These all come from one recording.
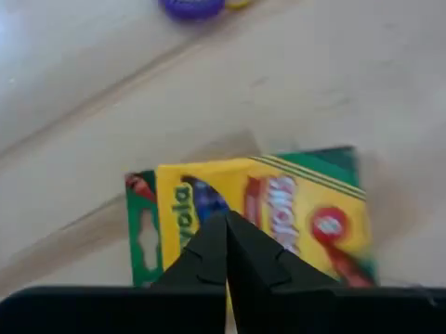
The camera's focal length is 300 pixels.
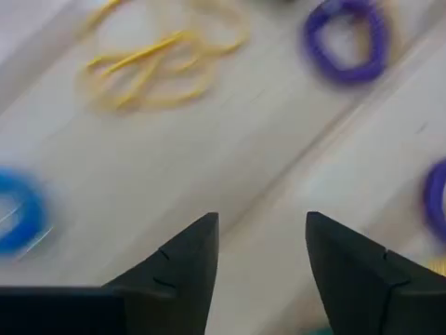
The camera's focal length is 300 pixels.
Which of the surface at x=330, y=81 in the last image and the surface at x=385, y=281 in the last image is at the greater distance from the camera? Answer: surface at x=330, y=81 in the last image
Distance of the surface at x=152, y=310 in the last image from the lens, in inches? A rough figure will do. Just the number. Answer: 2
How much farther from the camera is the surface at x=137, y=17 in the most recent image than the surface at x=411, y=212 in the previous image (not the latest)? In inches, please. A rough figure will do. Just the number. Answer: 1
